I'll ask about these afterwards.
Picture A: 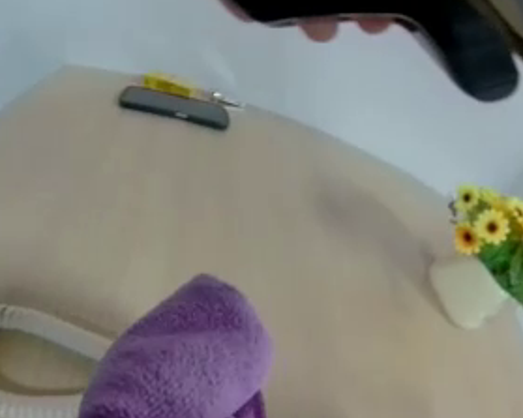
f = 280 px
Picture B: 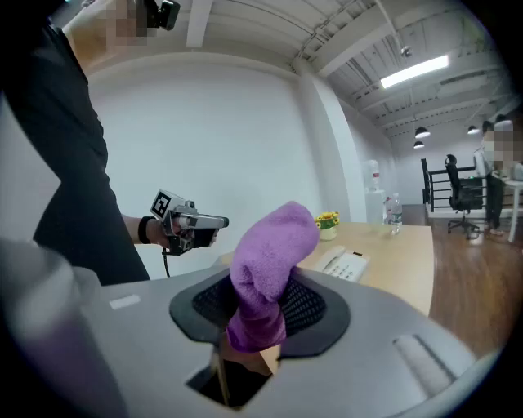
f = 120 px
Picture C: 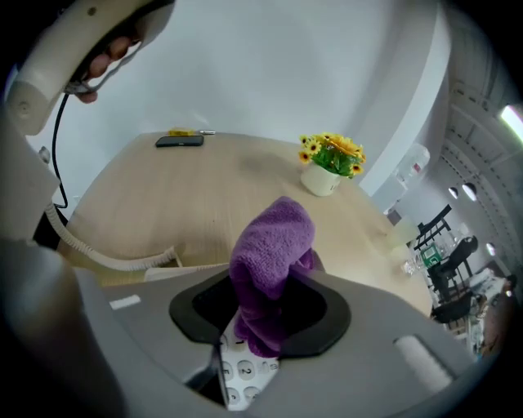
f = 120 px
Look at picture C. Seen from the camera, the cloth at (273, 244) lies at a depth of 3.4 inches.
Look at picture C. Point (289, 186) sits 13.3 inches from the camera.
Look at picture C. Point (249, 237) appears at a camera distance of 3.6 inches.
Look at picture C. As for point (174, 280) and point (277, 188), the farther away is point (277, 188).
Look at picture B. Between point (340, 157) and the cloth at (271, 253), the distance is 58.1 inches.
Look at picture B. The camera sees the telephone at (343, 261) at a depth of 15.7 inches.
